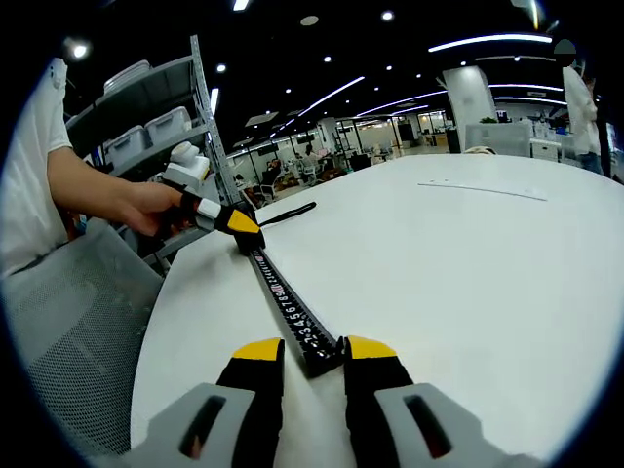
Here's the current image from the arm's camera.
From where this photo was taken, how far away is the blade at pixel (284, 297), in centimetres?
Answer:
~18 centimeters.
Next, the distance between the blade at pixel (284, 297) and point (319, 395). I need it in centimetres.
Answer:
~10 centimeters.
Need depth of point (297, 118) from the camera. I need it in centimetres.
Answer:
~532 centimeters.
